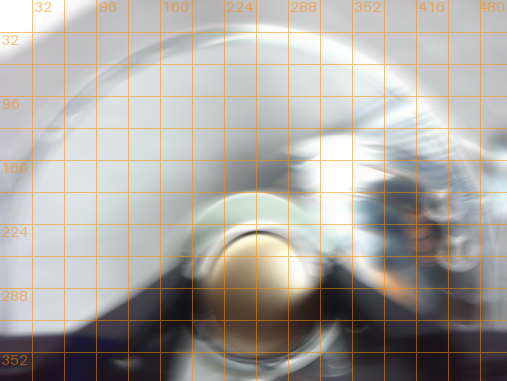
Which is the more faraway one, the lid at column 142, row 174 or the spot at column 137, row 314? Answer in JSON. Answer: {"estimate": "lid at column 142, row 174"}
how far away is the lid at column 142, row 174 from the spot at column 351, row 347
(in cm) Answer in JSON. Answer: {"estimate_cm": 40.5}
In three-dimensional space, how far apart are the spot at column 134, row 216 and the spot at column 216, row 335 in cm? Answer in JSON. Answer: {"estimate_cm": 38.1}
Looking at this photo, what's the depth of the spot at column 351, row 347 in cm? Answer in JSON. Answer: {"estimate_cm": 10.0}
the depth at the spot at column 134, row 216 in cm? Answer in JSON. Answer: {"estimate_cm": 45.8}
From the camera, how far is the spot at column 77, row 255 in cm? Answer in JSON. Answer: {"estimate_cm": 43.1}
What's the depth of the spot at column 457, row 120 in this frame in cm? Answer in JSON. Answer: {"estimate_cm": 41.6}
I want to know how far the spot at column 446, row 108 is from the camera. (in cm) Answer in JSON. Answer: {"estimate_cm": 42.1}
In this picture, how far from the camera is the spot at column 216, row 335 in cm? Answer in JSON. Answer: {"estimate_cm": 10.7}
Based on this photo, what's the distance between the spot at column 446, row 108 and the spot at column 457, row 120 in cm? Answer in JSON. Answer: {"estimate_cm": 1.9}
